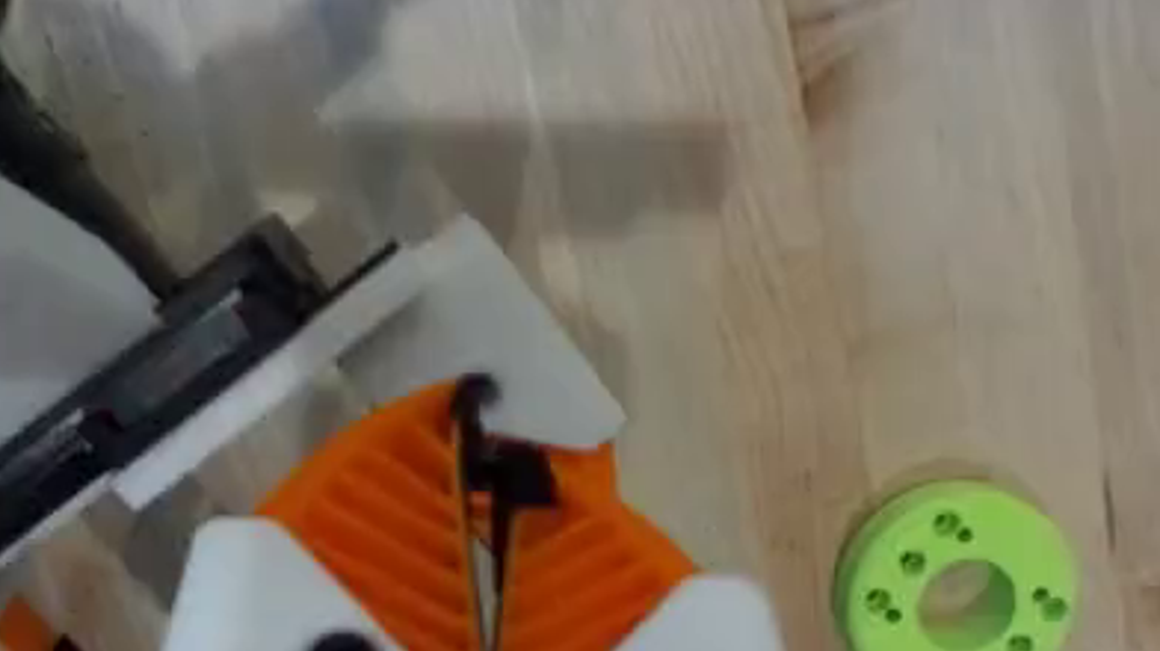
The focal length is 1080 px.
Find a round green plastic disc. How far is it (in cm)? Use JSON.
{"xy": [960, 584], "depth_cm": 42.3}
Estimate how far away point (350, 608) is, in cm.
14.8
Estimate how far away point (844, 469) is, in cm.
41.3
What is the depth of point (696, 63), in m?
0.379
